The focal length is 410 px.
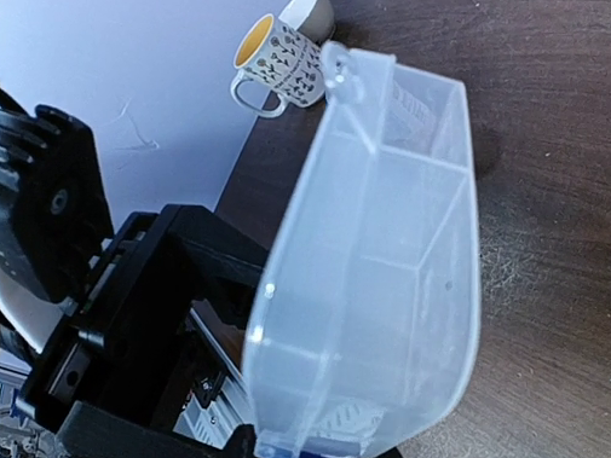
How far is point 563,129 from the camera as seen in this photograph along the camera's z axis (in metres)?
0.26

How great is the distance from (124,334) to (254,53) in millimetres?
424

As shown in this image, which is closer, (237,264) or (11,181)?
(11,181)

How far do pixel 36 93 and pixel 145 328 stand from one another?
0.60 meters

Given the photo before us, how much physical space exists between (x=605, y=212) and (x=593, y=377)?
0.349 feet

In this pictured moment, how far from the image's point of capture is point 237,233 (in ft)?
0.52

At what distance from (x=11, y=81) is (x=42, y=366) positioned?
62.0 centimetres

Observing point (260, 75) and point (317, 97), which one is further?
point (317, 97)

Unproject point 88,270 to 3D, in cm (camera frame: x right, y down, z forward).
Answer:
(-6.5, 1.2, 11.1)

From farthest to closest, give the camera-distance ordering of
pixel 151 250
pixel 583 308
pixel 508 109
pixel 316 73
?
pixel 316 73 → pixel 508 109 → pixel 583 308 → pixel 151 250

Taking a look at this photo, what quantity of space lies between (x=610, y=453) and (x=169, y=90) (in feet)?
2.43

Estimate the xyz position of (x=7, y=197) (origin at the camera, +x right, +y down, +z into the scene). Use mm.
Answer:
(-65, -7, 73)

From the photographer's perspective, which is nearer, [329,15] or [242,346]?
[242,346]

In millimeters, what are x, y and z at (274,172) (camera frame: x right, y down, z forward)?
(-45, -81, 580)

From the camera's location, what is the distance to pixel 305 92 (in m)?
0.53

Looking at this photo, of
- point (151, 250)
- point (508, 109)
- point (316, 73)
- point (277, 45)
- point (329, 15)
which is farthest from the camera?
point (329, 15)

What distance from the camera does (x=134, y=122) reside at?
2.109 feet

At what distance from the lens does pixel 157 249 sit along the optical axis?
151 millimetres

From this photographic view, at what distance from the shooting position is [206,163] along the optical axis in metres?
0.72

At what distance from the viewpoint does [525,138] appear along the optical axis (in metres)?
0.29

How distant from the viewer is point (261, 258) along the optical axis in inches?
5.98

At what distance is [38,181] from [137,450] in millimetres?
82

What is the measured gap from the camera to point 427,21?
426 millimetres
